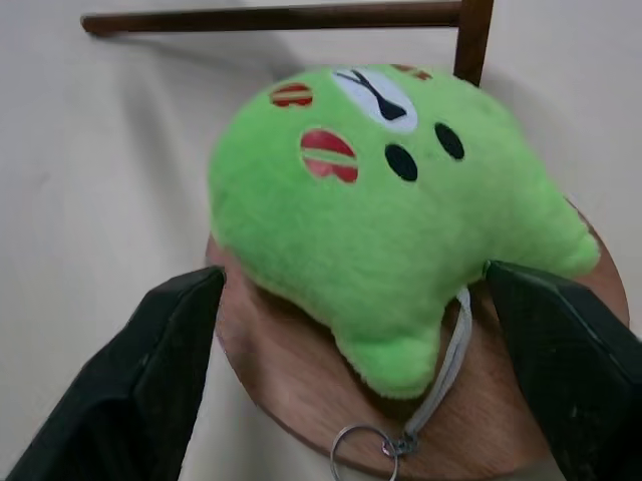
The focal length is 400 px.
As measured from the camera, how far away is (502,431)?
0.10 meters

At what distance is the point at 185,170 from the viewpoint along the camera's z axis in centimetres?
17.9

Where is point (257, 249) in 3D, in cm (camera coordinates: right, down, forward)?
(-1.5, 0.2, 10.0)

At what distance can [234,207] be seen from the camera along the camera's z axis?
10.2 cm

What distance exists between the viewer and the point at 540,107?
8.18 inches

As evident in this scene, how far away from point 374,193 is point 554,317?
1.77 inches

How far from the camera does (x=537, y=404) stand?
0.258 ft

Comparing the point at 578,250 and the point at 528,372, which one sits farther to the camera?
the point at 578,250

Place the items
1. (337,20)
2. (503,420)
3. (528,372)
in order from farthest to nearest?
(337,20), (503,420), (528,372)

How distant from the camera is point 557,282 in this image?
0.252 ft

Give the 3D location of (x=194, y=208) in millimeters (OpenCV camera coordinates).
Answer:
(-51, -13, 164)

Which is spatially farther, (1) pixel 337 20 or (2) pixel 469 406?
(1) pixel 337 20

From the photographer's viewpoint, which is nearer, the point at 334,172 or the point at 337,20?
the point at 334,172

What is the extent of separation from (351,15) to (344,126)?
0.410ft

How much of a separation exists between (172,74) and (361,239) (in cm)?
19.5

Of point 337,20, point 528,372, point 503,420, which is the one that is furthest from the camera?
point 337,20

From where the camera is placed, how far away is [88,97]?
21.5cm

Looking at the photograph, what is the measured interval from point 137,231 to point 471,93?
13.1 centimetres

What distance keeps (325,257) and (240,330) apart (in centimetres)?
4.3

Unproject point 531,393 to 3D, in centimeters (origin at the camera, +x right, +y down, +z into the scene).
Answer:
(4.5, 3.2, 8.1)

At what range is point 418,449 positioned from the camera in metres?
0.10

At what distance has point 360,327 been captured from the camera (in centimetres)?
9.2

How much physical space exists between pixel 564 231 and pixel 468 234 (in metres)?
0.03
